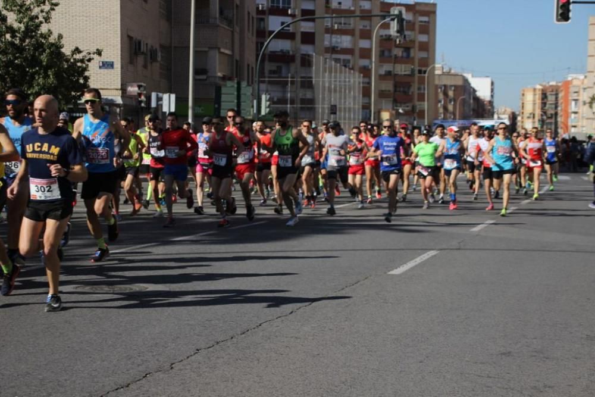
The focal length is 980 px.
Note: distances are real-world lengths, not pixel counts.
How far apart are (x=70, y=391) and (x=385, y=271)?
5.90 m

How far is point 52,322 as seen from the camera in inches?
287

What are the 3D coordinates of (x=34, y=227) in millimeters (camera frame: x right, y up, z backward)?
(-2139, -233, -8016)

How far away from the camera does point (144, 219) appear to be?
17500 millimetres

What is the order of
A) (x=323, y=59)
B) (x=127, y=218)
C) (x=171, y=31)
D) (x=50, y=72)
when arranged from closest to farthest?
(x=127, y=218) → (x=50, y=72) → (x=171, y=31) → (x=323, y=59)

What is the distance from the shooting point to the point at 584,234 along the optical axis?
16094mm

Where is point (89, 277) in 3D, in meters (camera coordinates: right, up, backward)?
(-2.08, -0.79, -9.87)

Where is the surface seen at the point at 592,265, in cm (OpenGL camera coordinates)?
(355, -80, -1182)

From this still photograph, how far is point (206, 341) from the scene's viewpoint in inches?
265

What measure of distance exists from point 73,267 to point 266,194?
51.9 feet

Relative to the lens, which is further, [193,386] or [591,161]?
[591,161]

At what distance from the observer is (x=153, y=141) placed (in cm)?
1888

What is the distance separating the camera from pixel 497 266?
1136cm

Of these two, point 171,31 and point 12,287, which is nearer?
point 12,287

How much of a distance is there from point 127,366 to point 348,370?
4.38ft

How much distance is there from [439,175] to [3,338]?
1879cm

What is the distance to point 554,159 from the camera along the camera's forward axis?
104ft

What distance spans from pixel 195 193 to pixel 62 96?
6.41 m

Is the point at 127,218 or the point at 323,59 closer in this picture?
the point at 127,218

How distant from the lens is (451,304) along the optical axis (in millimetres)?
8531

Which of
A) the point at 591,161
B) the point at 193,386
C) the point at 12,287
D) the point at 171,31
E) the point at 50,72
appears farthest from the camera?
the point at 171,31

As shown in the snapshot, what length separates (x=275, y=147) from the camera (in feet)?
55.3

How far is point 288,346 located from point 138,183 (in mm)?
14472
